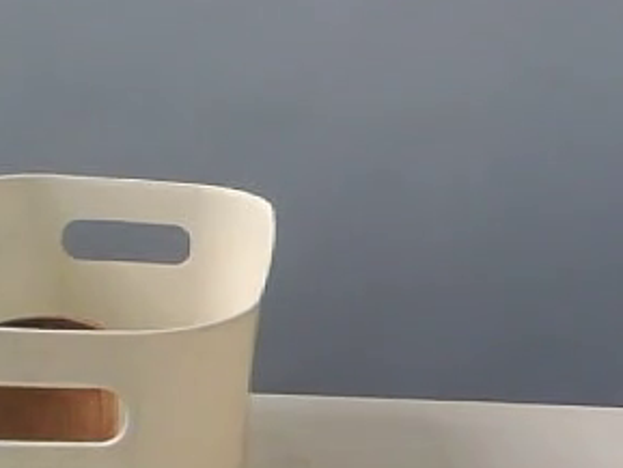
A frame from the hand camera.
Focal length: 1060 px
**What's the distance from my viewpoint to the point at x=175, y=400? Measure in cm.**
44.2

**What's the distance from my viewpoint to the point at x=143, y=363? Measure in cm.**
43.1

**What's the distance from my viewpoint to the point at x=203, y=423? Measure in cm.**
45.7

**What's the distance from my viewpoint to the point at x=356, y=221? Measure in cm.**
101.4

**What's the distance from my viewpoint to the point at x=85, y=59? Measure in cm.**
97.3

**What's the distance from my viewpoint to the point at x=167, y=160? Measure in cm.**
100.0

